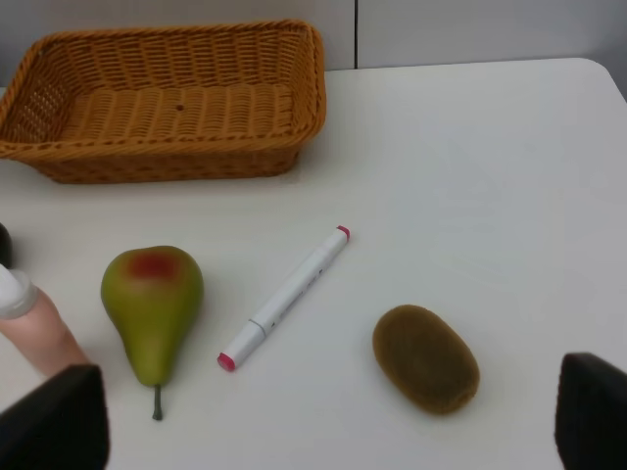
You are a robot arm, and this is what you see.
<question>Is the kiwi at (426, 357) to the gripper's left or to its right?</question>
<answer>right</answer>
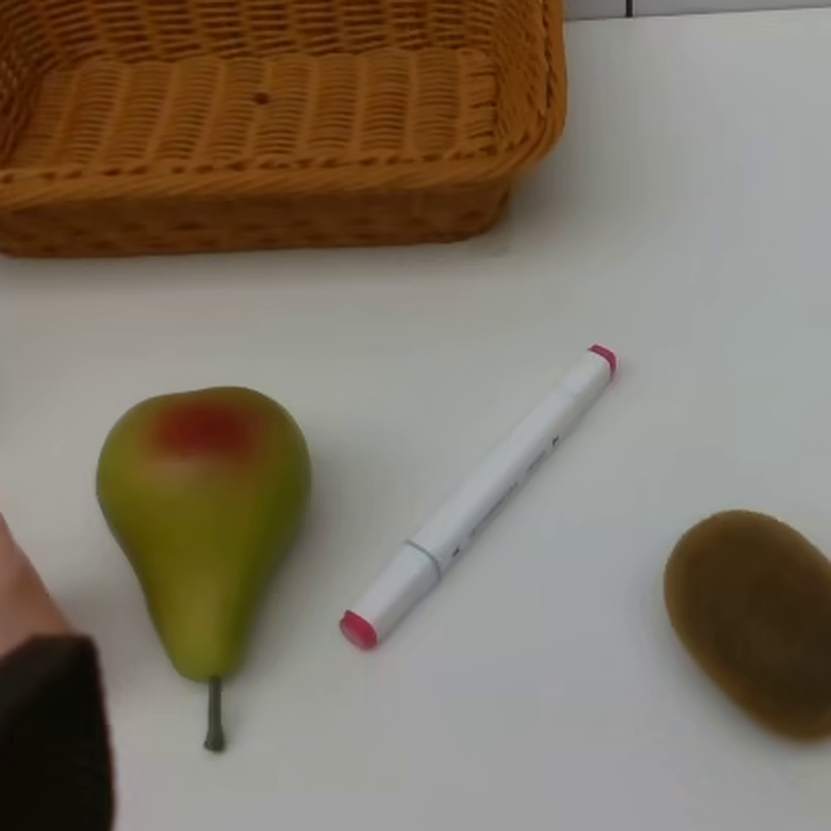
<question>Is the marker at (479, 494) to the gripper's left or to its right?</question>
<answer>left</answer>
